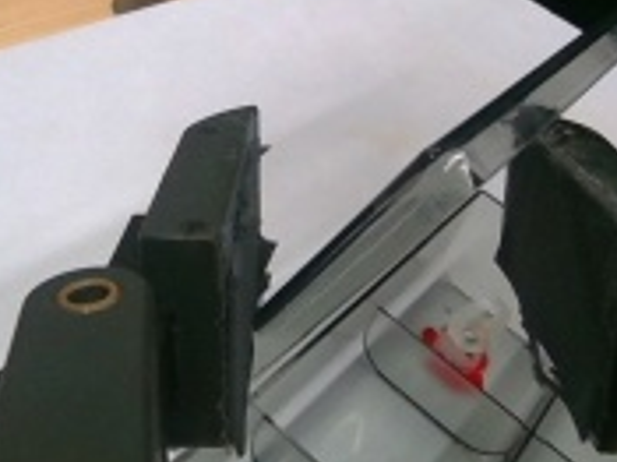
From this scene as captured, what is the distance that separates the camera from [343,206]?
320 mm

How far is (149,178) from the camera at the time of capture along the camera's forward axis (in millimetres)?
297

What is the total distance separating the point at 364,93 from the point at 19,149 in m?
0.174

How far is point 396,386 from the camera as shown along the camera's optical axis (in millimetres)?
262

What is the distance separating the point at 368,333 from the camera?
273 mm

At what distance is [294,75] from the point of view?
37.9 cm

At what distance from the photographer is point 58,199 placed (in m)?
0.276

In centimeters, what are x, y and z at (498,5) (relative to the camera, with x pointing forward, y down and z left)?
(50.8, -15.4, -12.9)

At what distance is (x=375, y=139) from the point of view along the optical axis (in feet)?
1.184

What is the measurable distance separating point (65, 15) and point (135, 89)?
0.093 m

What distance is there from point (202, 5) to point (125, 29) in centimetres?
5.4

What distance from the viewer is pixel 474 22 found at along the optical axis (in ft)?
1.578

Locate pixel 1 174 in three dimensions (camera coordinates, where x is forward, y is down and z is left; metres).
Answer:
(0.275, -0.021, 0.111)

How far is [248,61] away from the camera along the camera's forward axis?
37.5 centimetres

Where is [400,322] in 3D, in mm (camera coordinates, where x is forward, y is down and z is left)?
(282, 33, -33)

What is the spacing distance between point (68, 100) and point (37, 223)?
0.236 feet
